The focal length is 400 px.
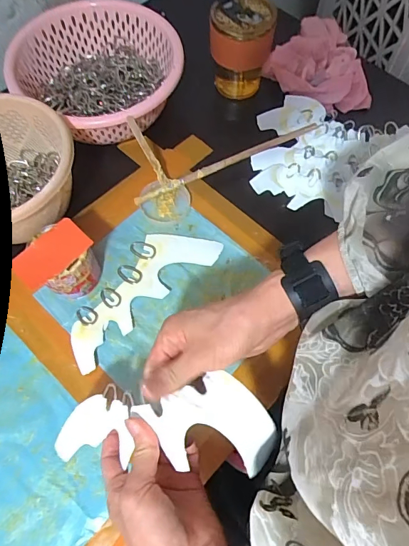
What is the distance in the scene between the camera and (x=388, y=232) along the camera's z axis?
0.976ft

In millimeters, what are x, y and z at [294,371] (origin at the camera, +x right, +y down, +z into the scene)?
(67, 73, 298)

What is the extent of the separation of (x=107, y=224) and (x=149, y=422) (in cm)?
28.4

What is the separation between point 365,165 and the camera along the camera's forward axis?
312 mm

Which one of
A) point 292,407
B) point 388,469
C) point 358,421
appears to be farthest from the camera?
point 292,407

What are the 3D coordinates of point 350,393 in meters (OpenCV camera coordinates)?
(0.087, 0.072, 0.239)

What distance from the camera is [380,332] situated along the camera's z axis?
0.28 meters

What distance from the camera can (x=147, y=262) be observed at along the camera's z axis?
49.1cm

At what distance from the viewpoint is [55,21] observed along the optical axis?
547mm

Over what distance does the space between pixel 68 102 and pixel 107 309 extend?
289 millimetres

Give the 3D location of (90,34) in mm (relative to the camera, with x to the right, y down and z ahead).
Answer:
(-166, -346, 579)

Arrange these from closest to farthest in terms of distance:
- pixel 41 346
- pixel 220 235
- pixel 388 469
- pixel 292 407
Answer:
pixel 388 469 → pixel 292 407 → pixel 41 346 → pixel 220 235

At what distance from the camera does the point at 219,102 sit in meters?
0.59

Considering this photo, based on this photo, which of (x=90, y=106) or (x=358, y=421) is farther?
(x=90, y=106)

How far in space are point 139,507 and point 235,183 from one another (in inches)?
15.67

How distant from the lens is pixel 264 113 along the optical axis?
1.759 ft

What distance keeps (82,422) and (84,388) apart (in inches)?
3.14

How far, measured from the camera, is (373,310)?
286 mm

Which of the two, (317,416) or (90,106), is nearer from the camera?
(317,416)

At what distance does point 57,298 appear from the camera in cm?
47.3

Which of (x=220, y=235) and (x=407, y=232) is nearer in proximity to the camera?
(x=407, y=232)

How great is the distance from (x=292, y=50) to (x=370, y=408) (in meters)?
0.53

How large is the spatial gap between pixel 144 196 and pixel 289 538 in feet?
1.29
